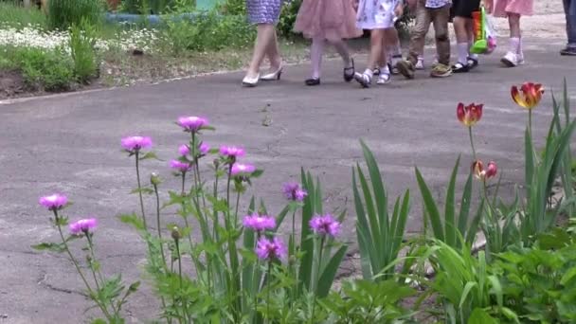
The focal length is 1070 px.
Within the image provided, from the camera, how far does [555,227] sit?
3850 mm

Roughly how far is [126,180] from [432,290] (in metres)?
2.83

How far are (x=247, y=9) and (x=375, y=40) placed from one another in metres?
1.14

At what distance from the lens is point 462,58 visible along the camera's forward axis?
1048 cm

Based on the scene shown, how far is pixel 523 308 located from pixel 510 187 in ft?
7.87

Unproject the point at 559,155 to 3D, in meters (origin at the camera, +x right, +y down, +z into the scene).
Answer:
(0.94, -0.02, 3.72)

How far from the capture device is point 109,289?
276 cm

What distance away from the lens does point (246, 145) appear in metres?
6.73

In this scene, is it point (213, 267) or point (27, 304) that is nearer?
point (213, 267)

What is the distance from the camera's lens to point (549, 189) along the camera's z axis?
3.76 meters

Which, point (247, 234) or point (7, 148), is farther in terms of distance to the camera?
point (7, 148)

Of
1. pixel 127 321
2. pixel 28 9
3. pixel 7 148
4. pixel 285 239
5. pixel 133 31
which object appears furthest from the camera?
pixel 28 9

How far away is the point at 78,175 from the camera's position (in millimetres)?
5828

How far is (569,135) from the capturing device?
146 inches

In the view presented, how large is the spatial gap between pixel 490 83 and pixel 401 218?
6509 mm

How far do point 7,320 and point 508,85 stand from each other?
21.8ft

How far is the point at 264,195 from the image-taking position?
5.38 metres

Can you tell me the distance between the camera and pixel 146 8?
43.5ft

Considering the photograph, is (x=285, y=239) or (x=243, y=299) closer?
(x=243, y=299)

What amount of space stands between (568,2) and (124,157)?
705cm

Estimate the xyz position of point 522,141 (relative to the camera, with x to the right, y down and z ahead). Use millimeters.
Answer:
(1507, -131, 6871)

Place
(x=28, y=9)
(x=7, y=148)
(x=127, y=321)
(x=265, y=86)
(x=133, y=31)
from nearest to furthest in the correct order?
(x=127, y=321)
(x=7, y=148)
(x=265, y=86)
(x=133, y=31)
(x=28, y=9)

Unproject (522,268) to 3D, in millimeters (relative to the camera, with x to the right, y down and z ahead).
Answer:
(700, 318, 3191)
